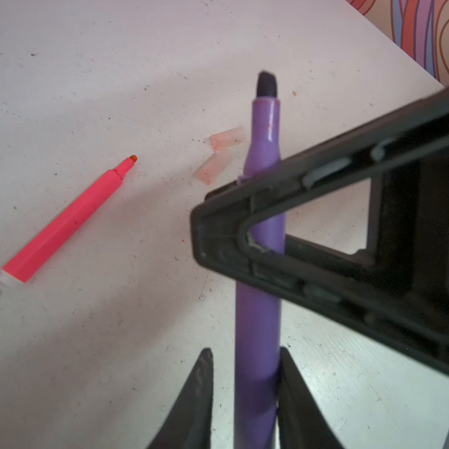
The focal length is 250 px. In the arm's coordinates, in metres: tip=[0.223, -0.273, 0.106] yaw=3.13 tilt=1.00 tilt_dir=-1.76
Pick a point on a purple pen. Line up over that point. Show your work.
Purple pen: at (257, 306)
Spot straight below the gripper: (242, 365)
Error right in the image ≈ -0.001 m
Error up in the image ≈ 0.015 m
Image right, in the arm's axes = (cos(yaw), sin(yaw)) = (cos(3.13), sin(3.13)) = (-1.000, 0.012)
Image up, in the arm's axes = (-sin(yaw), cos(yaw)) = (-0.012, -1.000)
Move = error right * image right + error up * image up = -0.001 * (-1.000, 0.012) + 0.015 * (-0.012, -1.000) = (0.001, -0.015) m
Target = tip + move = (0.223, -0.273) + (0.001, -0.015) = (0.224, -0.288) m
Distance to move = sqrt(0.001^2 + (-0.015)^2) = 0.015 m
Lined up before moving (within 0.02 m)? 0.015 < 0.02, so yes
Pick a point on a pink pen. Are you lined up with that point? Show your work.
Pink pen: at (20, 268)
Spot straight below the gripper: (242, 365)
Error right in the image ≈ -0.123 m
Error up in the image ≈ 0.052 m
Image right, in the arm's axes = (cos(yaw), sin(yaw)) = (cos(3.13), sin(3.13)) = (-1.000, 0.012)
Image up, in the arm's axes = (-sin(yaw), cos(yaw)) = (-0.012, -1.000)
Move = error right * image right + error up * image up = -0.123 * (-1.000, 0.012) + 0.052 * (-0.012, -1.000) = (0.122, -0.053) m
Target = tip + move = (0.223, -0.273) + (0.122, -0.053) = (0.345, -0.326) m
Distance to move = sqrt(0.122^2 + (-0.053)^2) = 0.133 m
Lined up (within 0.02 m)? 0.133 >= 0.02, so no
